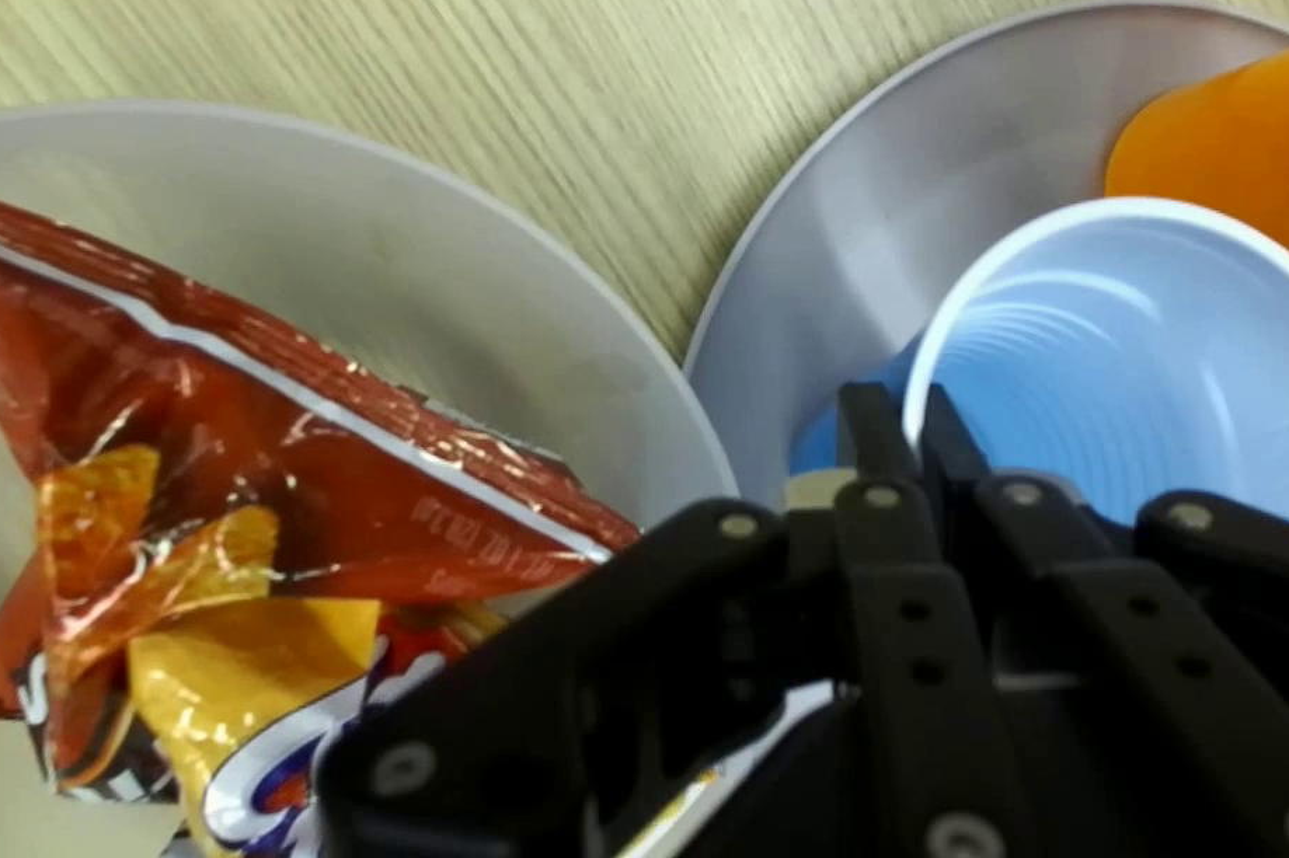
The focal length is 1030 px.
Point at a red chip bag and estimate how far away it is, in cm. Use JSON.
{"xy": [247, 474], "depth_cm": 16.0}
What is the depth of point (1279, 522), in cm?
12.1
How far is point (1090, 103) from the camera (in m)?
0.28
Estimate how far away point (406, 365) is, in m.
0.25
